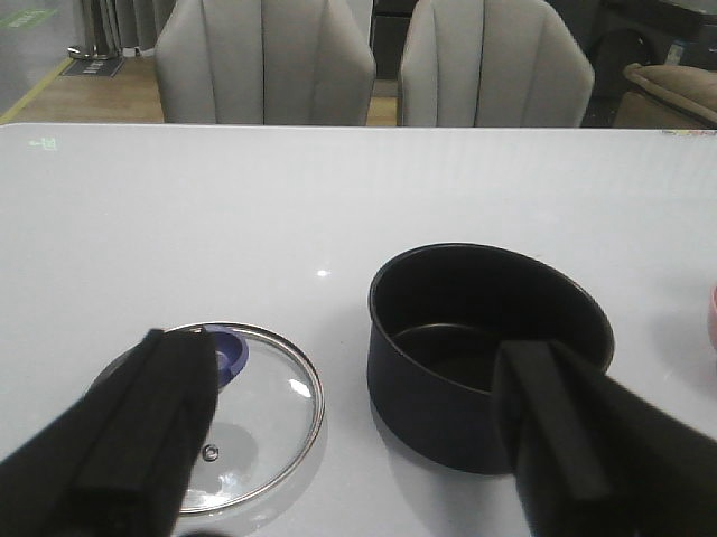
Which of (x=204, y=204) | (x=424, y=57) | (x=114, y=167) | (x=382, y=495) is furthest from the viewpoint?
(x=424, y=57)

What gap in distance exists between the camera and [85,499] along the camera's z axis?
6.8cm

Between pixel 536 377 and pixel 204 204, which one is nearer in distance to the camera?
pixel 536 377

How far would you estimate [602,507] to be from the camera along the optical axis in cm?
7.6

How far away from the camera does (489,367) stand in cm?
45.9

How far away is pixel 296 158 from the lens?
79.3cm

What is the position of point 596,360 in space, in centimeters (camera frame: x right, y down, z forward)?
(15.5, 7.6, 36.1)

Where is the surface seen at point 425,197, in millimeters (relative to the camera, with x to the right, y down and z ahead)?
(86, -61, 721)

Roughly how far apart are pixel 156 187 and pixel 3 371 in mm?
314

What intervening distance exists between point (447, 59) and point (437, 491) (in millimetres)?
1140

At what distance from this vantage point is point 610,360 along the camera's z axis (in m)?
0.352

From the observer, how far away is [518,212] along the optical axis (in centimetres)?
70.5

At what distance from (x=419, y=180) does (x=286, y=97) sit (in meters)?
0.669

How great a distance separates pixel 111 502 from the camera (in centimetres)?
6.9

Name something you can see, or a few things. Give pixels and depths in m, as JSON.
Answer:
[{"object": "pot", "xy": [486, 346], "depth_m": 0.481}]

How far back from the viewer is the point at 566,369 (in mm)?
96

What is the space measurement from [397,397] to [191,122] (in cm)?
101.7

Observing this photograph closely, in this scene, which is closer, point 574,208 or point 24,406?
point 24,406
